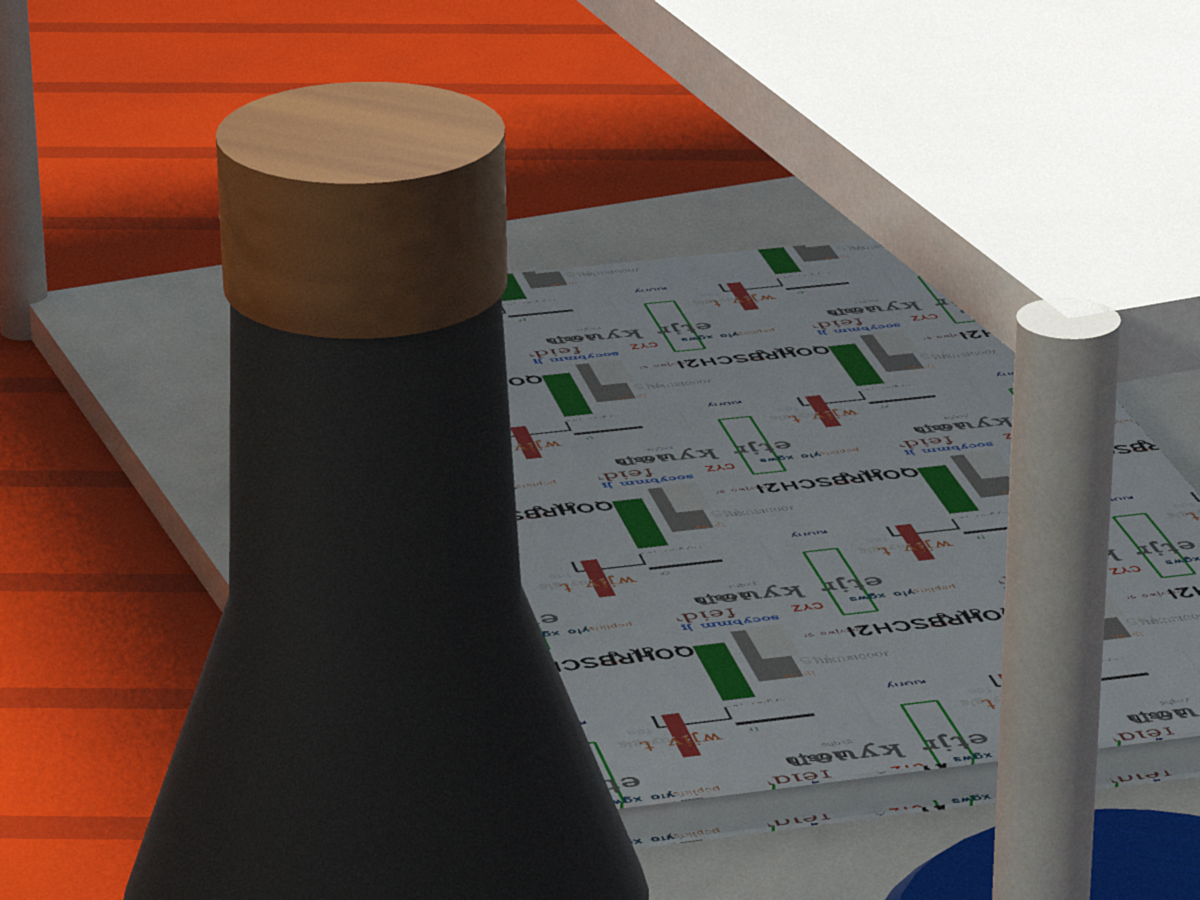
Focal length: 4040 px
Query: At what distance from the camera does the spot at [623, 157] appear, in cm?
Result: Roughly 106.0 cm.
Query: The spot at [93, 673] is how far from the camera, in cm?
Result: The spot at [93, 673] sits about 80.2 cm away.
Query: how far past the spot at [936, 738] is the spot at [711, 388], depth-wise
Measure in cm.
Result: About 14.1 cm.
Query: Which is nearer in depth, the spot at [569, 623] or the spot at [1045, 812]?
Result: It's the spot at [1045, 812].
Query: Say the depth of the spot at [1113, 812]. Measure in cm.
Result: Close to 66.2 cm.
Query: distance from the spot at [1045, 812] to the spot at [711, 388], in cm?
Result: Best guess: 41.5 cm.
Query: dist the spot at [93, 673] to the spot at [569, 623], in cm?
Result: Looks like 9.8 cm.
